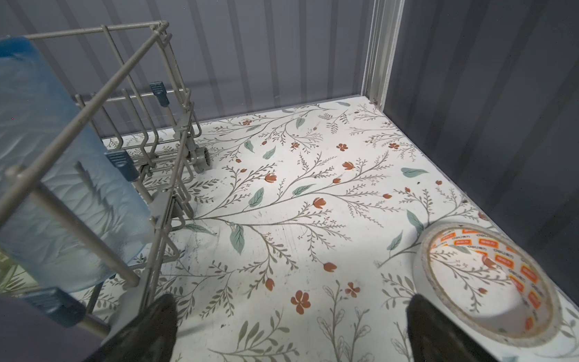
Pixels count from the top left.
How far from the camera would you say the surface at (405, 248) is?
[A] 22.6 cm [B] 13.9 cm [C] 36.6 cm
A

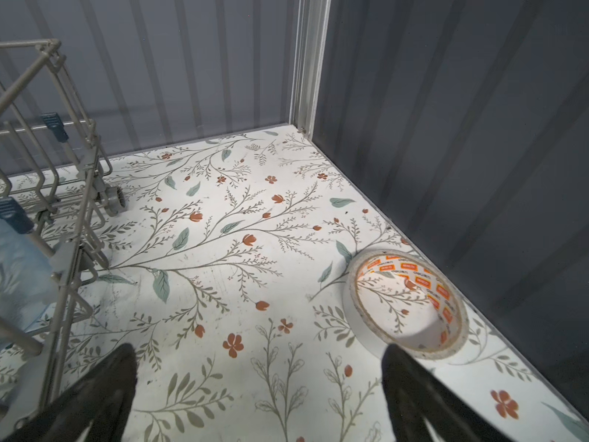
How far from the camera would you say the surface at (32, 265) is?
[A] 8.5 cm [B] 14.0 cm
B

